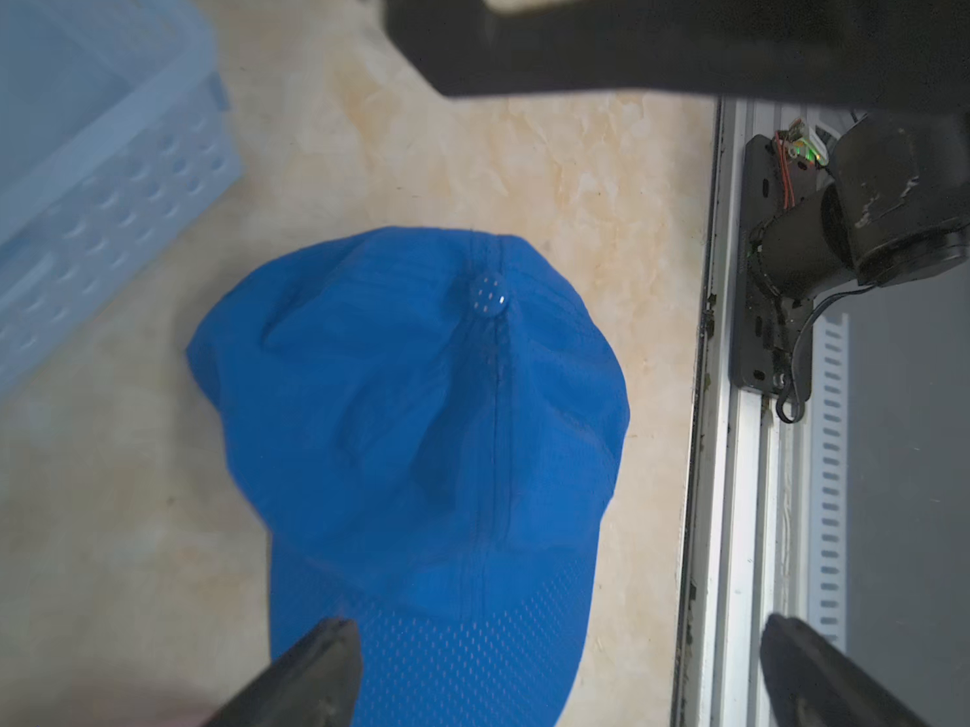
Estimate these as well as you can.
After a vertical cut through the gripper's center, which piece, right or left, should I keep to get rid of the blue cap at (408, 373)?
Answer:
right
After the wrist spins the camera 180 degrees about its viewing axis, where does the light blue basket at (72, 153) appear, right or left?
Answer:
right
